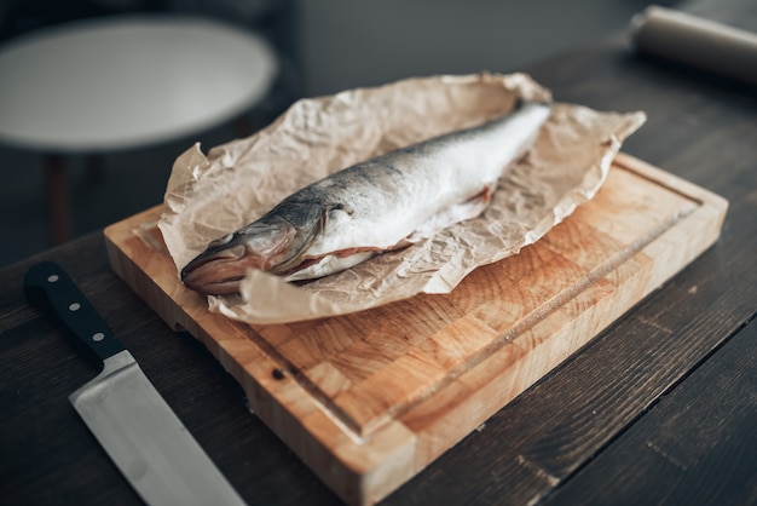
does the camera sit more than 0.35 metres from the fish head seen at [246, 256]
yes
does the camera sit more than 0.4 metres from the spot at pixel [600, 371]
yes
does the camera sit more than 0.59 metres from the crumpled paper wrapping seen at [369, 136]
yes
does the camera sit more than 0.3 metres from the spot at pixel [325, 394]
yes
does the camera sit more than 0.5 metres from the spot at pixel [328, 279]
yes
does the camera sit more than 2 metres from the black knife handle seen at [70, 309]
no
